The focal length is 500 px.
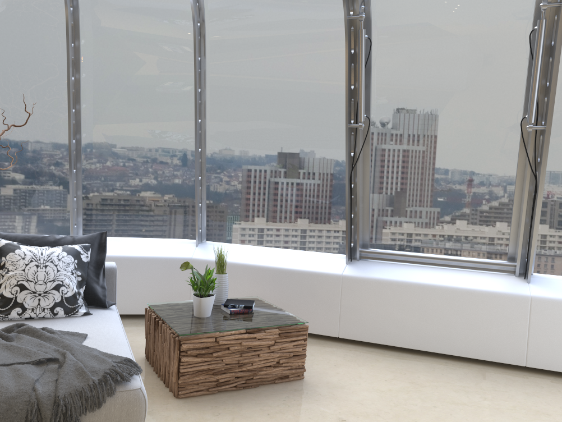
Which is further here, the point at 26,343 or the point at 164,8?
the point at 164,8

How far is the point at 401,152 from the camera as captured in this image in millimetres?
4496

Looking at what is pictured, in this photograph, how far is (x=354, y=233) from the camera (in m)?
4.85

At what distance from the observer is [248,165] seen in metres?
5.06

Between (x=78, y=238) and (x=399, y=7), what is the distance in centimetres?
314

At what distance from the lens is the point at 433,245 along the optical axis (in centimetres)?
466

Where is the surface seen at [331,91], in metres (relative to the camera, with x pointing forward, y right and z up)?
(4.54, 0.46, 1.09)

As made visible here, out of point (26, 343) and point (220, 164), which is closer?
point (26, 343)

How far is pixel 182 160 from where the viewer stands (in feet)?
17.0

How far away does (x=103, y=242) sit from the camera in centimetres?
387

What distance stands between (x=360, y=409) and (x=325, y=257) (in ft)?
6.08

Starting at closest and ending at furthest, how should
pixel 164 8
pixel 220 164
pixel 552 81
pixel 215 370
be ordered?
pixel 215 370 → pixel 552 81 → pixel 164 8 → pixel 220 164

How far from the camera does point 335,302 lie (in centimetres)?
451

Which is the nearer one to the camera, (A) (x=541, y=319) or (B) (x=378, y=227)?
(A) (x=541, y=319)

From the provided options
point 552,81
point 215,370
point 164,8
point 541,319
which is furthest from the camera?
point 164,8

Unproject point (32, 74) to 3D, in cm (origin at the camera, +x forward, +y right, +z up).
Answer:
(465, -232, 127)

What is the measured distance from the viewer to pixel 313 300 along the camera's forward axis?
458cm

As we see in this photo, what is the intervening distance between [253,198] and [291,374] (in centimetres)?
208

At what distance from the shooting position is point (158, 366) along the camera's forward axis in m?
3.50

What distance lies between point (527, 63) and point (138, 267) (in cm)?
390

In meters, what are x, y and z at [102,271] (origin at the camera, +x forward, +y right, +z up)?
(3.73, -1.34, -0.46)

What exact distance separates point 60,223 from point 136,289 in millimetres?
1118

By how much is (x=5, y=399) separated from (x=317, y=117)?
3.42 m
